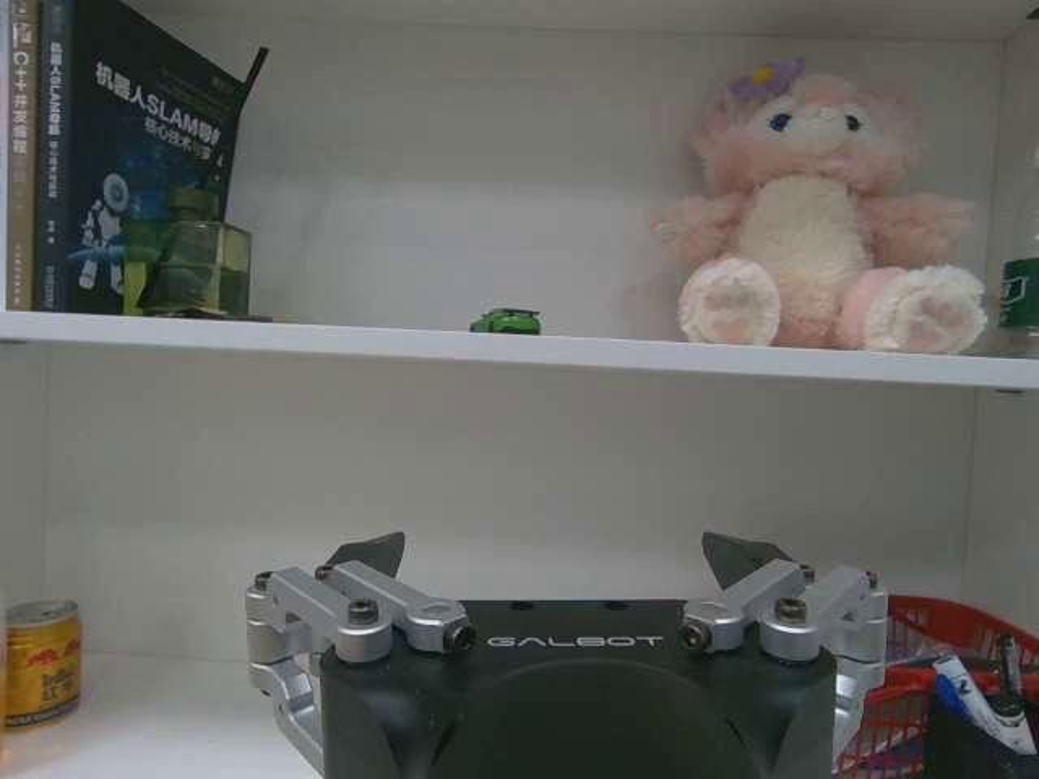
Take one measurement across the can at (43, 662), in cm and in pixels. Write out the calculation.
True size: about 9.9 cm
Edge pixels: (42, 722), (46, 600)
Size in the image = sqrt((46 - 42)^2 + (722 - 600)^2) = 122 px
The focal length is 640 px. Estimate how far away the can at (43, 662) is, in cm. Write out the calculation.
Distance from the camera = focal length * true size / size in the image = 640 * 9.9 / 122 = 51.9 cm
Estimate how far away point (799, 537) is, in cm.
64.4
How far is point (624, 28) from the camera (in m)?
0.622
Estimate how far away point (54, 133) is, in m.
0.470
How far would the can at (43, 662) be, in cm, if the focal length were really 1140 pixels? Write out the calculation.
Distance from the camera = focal length * true size / size in the image = 1140 * 9.9 / 122 = 92.5 cm
